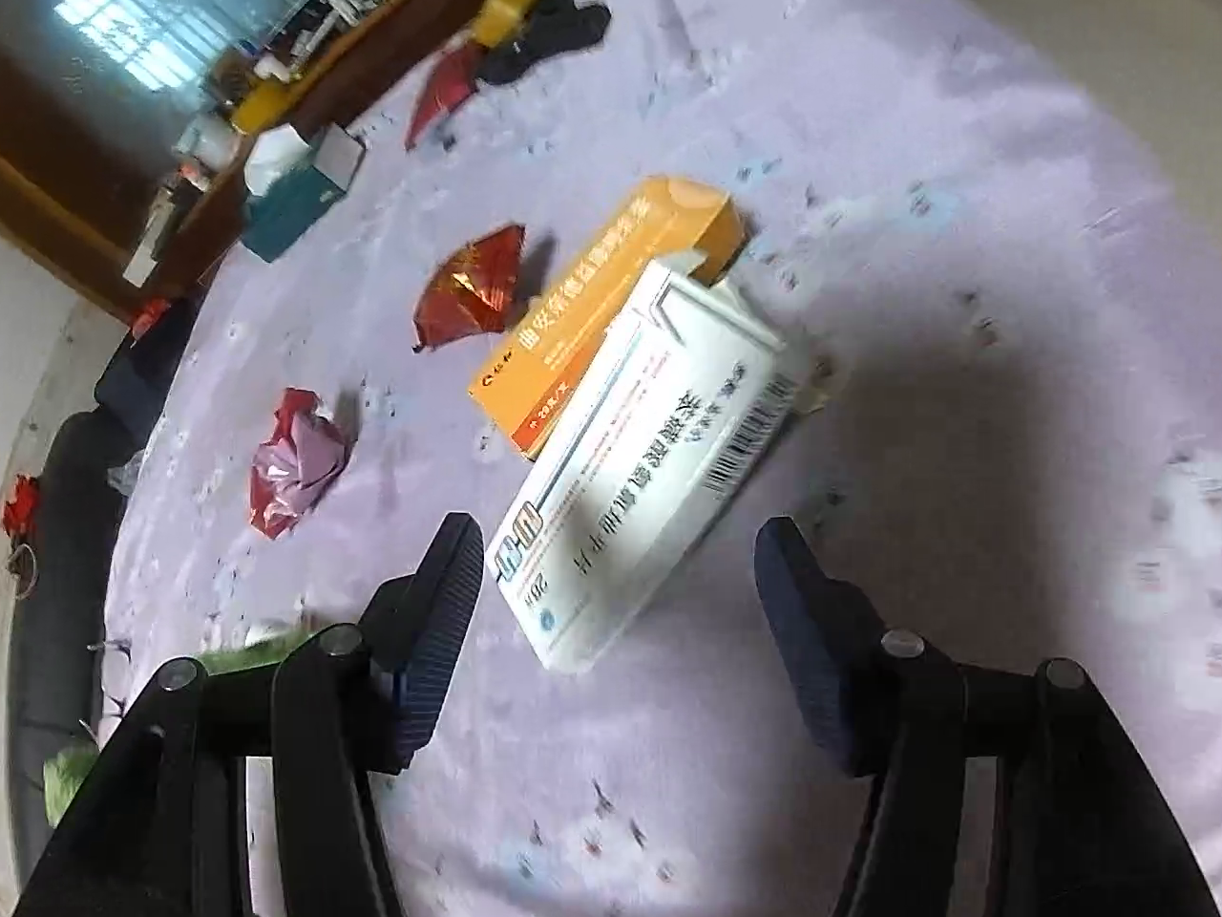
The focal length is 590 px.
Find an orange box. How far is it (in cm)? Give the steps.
Position in the image: (532, 374)
Endpoints: (491, 418), (718, 191)
Size in pixels = √((718 - 491)² + (418 - 191)²) = 321 px
Real size ≈ 10.6 cm
Depth = focal length × real size / size in pixels = 590 × 10.6 / 321 = 19.5 cm
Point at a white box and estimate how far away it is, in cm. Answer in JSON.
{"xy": [685, 392], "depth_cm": 14.7}
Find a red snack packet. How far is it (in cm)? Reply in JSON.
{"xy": [304, 453], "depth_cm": 25.8}
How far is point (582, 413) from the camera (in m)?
0.166
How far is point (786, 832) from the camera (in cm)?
10.3
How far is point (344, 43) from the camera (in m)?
0.699
